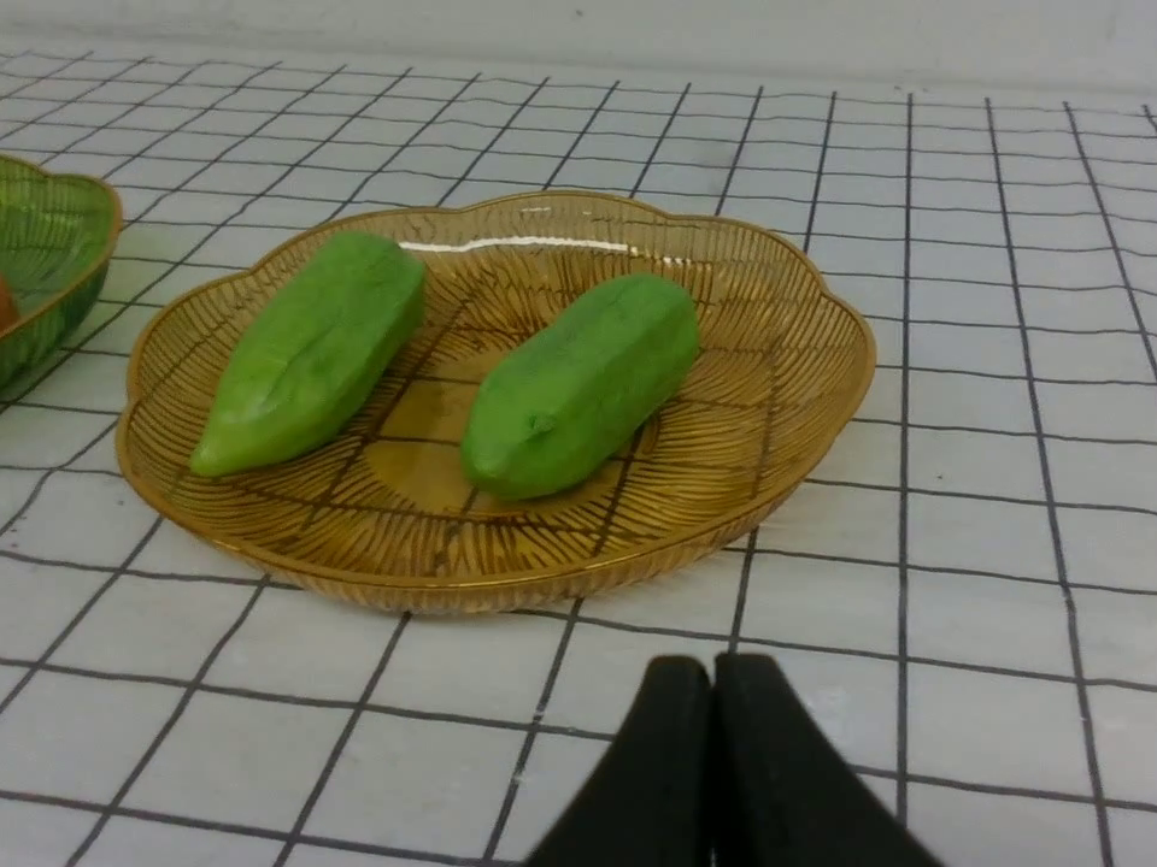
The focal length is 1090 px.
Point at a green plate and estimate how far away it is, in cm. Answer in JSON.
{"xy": [34, 218], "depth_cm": 49.7}
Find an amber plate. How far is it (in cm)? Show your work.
Position in the image: (360, 519)
Edges: (118, 450), (874, 358)
Apparent size = √((874 - 118)² + (450 - 358)²) = 762 px
True size ≈ 24.0 cm
Depth = focal length × true size / apparent size = 1090 × 24.0 / 762 = 34.3 cm
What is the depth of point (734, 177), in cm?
60.0
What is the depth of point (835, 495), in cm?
37.2
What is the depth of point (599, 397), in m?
0.355
